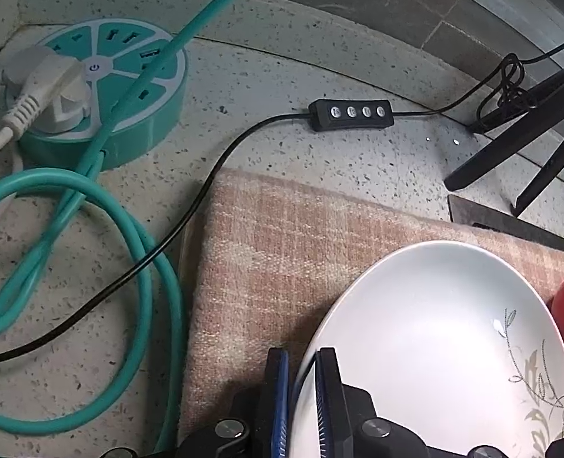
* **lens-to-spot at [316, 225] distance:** 7.0 in
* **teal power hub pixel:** [103, 92]
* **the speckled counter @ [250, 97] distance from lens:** 9.6 in
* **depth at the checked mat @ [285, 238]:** 6.6 in
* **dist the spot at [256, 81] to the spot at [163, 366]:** 8.0 in
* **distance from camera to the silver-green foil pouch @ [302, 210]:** Can't see any silver-green foil pouch
